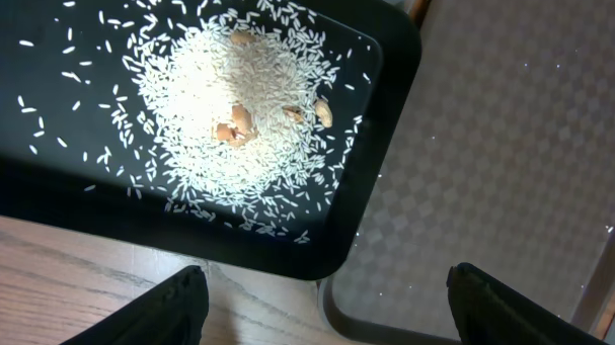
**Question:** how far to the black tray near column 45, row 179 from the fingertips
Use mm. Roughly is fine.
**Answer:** around 216 mm

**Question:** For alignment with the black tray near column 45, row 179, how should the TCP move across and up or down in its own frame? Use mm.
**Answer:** left: 181 mm, then down: 29 mm

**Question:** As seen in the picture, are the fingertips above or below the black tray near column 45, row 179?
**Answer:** below

